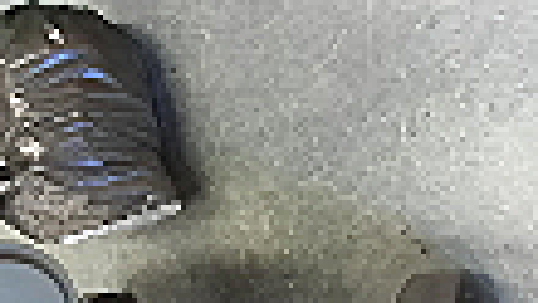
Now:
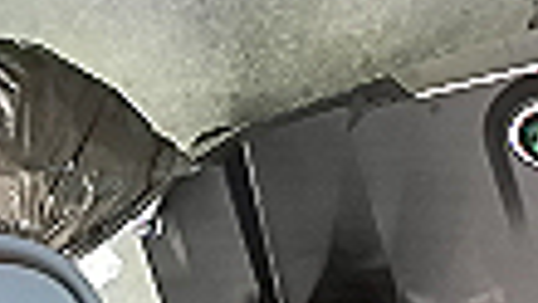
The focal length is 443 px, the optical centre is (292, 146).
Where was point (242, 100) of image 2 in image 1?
[129, 263]
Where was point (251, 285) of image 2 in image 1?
out of view
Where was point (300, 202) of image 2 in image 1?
out of view
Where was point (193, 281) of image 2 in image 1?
out of view
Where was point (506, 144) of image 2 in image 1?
out of view
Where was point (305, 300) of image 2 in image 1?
out of view
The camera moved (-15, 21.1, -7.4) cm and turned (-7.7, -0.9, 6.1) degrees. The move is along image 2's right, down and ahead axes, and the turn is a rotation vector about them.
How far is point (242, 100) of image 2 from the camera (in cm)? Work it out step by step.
Same point in image 1: (129, 263)
Lens distortion: small
Corrected for the turn = (129, 263) rotated by (7.7, 0.9, -6.1) degrees = (151, 216)
Shift in y = 216 - 100 = 116 px
Pixels from centre = 216 - 146 = 70 px
Depth = (focal length · move down - pixels from centre · move ahead) / shift = (443 · 21.1 - 70 · (-7.4)) / 116 = (9347.3 - (-518)) / 116 = 9865.3 / 116 = 85.0 cm
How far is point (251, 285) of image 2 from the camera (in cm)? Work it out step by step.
Same point in image 1: out of view, so can't triangulate
Depth by eye ≈ 57.5 cm
